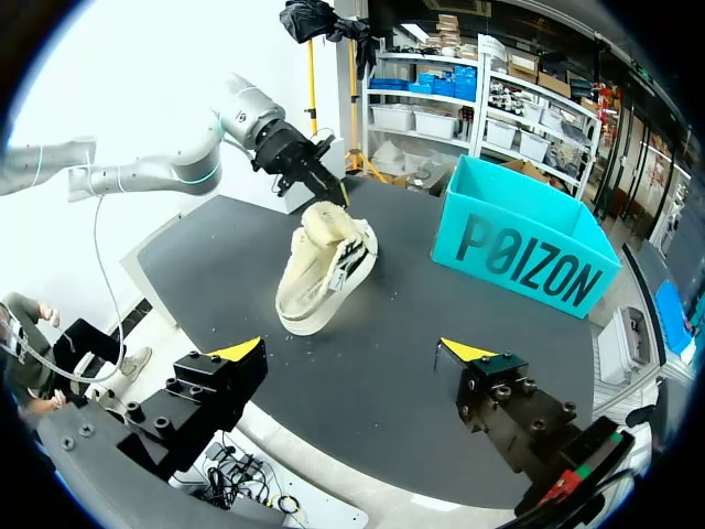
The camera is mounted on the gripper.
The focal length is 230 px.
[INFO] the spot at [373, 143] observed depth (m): 2.601
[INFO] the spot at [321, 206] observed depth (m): 0.363
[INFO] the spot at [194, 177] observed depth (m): 0.325
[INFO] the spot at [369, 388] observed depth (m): 0.274
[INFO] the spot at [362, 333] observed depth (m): 0.338
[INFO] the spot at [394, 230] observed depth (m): 0.530
